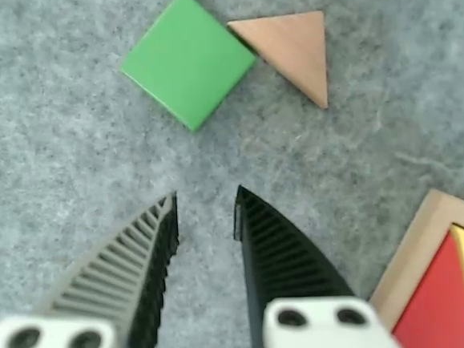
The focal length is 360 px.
[request] In the picture, if the tan triangle at (290, 41) slid a little to the left, would the sideways gap between the tan triangle at (290, 41) and the red triangle at (436, 320) widen?
[reply] yes
[request] Suppose you tipped the photo onto its side so its top edge faced right. Which of the green square or the red triangle at (436, 320) would sit nearer the right edge?
[reply] the green square
[request] Measuring how far the green square is from the tan triangle at (290, 41), with the tape's end hooked on the green square, which way does the tape run across the photo: left or right?
[reply] right
[request] Does the red triangle at (436, 320) lie within pixel columns width / 2 to width?
[reply] yes
